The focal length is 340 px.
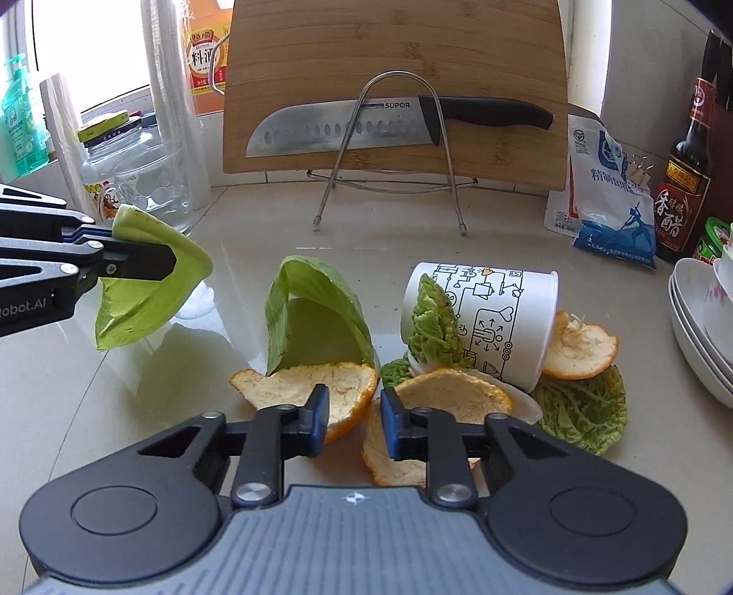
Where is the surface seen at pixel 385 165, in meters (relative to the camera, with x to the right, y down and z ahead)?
(0.027, -0.140, 0.298)

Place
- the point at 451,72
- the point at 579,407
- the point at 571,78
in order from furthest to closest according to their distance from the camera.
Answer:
the point at 571,78, the point at 451,72, the point at 579,407

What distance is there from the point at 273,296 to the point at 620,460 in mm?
246

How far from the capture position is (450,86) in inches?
10.26

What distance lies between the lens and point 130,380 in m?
0.203

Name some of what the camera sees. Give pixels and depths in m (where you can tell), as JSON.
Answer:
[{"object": "green cabbage leaf", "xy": [151, 284], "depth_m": 0.161}, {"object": "tipped paper cup", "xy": [490, 321], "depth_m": 0.163}, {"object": "orange peel", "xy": [303, 389]}, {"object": "cutting board", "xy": [394, 60], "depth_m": 0.255}, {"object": "knife", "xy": [325, 128], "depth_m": 0.282}]

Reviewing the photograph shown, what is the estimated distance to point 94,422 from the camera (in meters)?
0.176

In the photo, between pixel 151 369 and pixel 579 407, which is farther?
pixel 151 369

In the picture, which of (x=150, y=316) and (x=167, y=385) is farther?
(x=167, y=385)

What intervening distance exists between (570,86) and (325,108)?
14.78 inches

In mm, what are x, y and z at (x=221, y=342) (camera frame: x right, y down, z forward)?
(-95, 20, 227)

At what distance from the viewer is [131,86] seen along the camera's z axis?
0.420 m

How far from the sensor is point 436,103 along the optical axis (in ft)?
0.818

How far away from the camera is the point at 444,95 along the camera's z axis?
0.869 ft

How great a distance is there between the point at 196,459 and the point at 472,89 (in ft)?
1.135

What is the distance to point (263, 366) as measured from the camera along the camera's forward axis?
21.2 cm

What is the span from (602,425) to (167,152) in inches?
18.43

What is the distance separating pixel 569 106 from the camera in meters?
0.270
